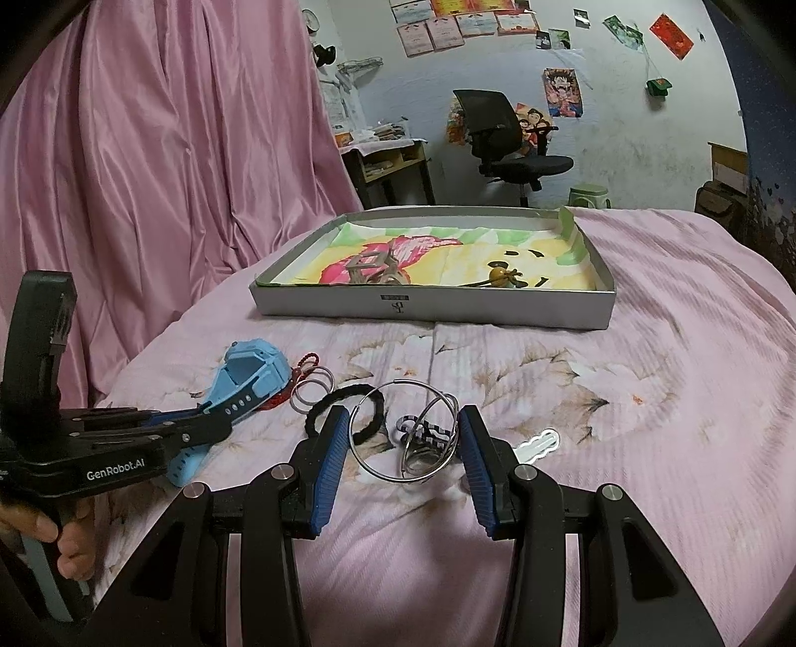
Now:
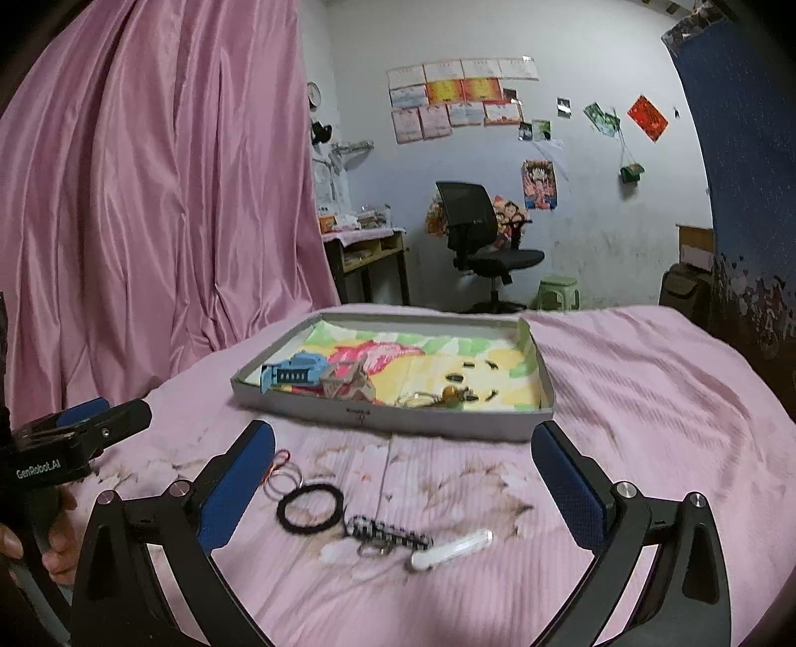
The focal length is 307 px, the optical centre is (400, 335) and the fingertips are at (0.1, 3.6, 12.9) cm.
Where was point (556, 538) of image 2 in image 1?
[637, 440]
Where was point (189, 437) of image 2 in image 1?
[210, 359]
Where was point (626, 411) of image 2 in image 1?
[686, 306]
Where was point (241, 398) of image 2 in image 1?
[263, 307]
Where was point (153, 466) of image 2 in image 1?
[170, 397]
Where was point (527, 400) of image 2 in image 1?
[581, 286]
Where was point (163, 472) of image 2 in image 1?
[182, 401]
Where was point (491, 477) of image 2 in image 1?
[558, 364]
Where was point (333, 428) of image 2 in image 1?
[366, 322]
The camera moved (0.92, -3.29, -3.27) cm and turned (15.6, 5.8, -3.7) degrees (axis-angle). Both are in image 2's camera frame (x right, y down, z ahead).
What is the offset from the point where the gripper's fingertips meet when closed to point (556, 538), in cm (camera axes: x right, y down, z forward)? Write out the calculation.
In image 1: (637, 440)
Lens distortion: too large to triangulate
Estimated depth ≈ 14.0 cm
Right of the camera ≈ 9.6 cm
Down from the camera ≈ 12.5 cm
From the fingertips = (right, down, depth) − fingertips = (9.6, 12.5, 14.0) − (0.1, 3.6, 12.9) = (9.5, 8.9, 1.1) cm
Would the fingertips close on that exact spot? no
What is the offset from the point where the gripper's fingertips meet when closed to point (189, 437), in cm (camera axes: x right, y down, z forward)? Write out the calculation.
In image 1: (210, 359)
Lens distortion: too large to triangulate
Estimated depth ≈ 24.1 cm
Right of the camera ≈ -21.1 cm
Down from the camera ≈ 10.2 cm
From the fingertips = (right, down, depth) − fingertips = (-21.1, 10.2, 24.1) − (0.1, 3.6, 12.9) = (-21.2, 6.6, 11.2) cm
Would the fingertips close on that exact spot? no
